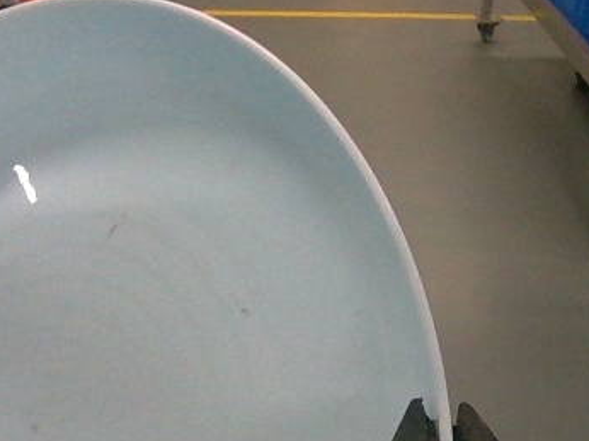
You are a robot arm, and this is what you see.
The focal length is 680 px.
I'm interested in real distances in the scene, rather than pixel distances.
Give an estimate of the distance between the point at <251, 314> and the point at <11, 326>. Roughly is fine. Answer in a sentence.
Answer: The distance of the point at <251, 314> from the point at <11, 326> is about 6 centimeters.
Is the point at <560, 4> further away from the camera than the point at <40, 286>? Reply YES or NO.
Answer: YES
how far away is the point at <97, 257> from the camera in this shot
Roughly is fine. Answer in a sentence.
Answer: The point at <97, 257> has a depth from the camera of 15 centimeters.
